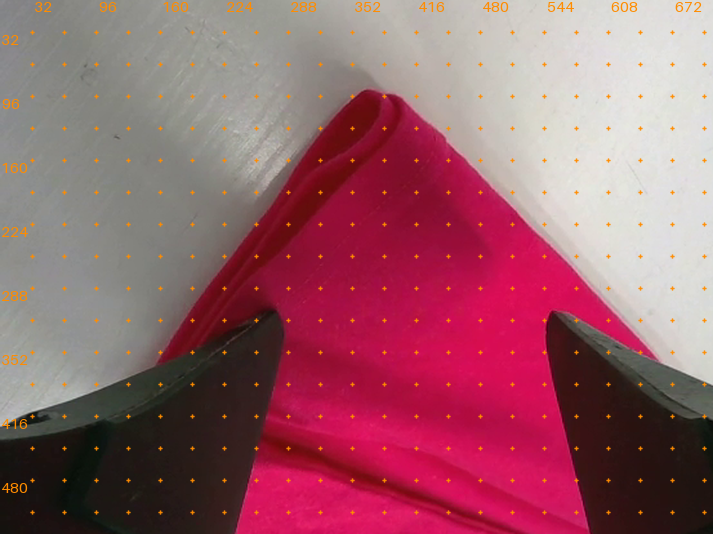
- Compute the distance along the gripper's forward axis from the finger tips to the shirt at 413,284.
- 1.6 cm in the pointing direction.
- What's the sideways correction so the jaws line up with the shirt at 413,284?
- Should be 0.3 cm to the right.
